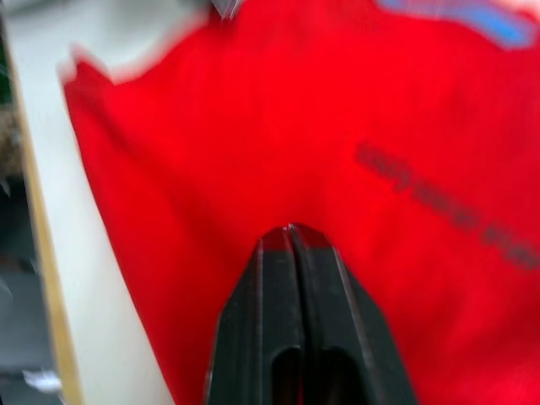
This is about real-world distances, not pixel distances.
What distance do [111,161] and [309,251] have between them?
107 millimetres

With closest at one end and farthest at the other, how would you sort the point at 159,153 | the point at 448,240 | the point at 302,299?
1. the point at 302,299
2. the point at 448,240
3. the point at 159,153

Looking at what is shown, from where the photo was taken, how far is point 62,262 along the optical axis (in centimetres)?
13.5

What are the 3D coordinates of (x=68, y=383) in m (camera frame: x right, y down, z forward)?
(-0.067, 0.062, 0.109)

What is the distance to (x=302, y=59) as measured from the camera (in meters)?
0.164

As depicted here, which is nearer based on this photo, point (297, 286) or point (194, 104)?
point (297, 286)

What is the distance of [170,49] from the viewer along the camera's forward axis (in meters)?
0.182

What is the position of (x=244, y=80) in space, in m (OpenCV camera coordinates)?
(-0.012, -0.058, 0.160)

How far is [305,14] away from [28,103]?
6.92 inches

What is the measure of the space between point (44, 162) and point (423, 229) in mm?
179

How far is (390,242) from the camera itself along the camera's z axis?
10.3 centimetres

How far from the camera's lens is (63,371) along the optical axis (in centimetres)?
11.1

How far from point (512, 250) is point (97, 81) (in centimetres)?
19.5

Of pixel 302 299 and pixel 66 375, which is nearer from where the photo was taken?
pixel 302 299

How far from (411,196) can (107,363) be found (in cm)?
11.8

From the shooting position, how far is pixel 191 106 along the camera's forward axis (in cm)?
15.5

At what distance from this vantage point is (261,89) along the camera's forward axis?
0.156 meters

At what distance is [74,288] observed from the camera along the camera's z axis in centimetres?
12.8

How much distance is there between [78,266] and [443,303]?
13.2 centimetres

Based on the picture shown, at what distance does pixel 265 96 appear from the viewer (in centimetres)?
15.2

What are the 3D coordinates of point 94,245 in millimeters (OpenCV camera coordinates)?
(-72, 19, 135)

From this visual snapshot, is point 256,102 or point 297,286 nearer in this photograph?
point 297,286

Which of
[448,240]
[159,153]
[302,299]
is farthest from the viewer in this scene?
[159,153]
